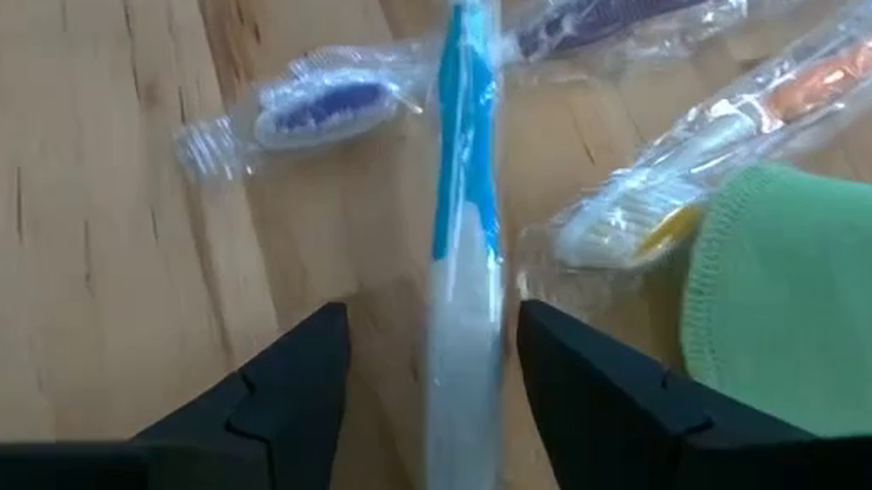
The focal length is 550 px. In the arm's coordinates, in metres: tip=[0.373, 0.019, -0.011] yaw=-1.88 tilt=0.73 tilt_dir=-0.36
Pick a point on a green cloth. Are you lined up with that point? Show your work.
Green cloth: at (800, 308)
Spot straight below the gripper: (443, 318)
Error right in the image ≈ 0.068 m
Error up in the image ≈ 0.001 m
Image right, in the arm's axes = (cos(yaw), sin(yaw)) = (cos(-1.88), sin(-1.88)) = (-0.304, -0.953)
Image up, in the arm's axes = (-sin(yaw), cos(yaw)) = (0.953, -0.304)
Move = error right × image right + error up × image up = 0.068 × (-0.304, -0.953) + 0.001 × (0.953, -0.304) = (-0.020, -0.065) m
Goal = tip + move = (0.373, 0.019) + (-0.020, -0.065) = (0.353, -0.046) m
Distance to move = √((-0.020)² + (-0.065)²) = 0.068 m
Lined up (within 0.02 m)? 0.068 ≥ 0.02, so no
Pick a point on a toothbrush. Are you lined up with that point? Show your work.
Toothbrush: at (463, 447)
Spot straight below the gripper: (443, 318)
Error right in the image ≈ 0.002 m
Error up in the image ≈ -0.023 m
Image right, in the arm's axes = (cos(yaw), sin(yaw)) = (cos(-1.88), sin(-1.88)) = (-0.304, -0.953)
Image up, in the arm's axes = (-sin(yaw), cos(yaw)) = (0.953, -0.304)
Move = error right × image right + error up × image up = 0.002 × (-0.304, -0.953) + (-0.023) × (0.953, -0.304) = (-0.023, 0.005) m
Goal = tip + move = (0.373, 0.019) + (-0.023, 0.005) = (0.350, 0.024) m
Distance to move = √((-0.023)² + 0.005²) = 0.024 m
Lined up (within 0.02 m)? 0.024 ≥ 0.02, so no
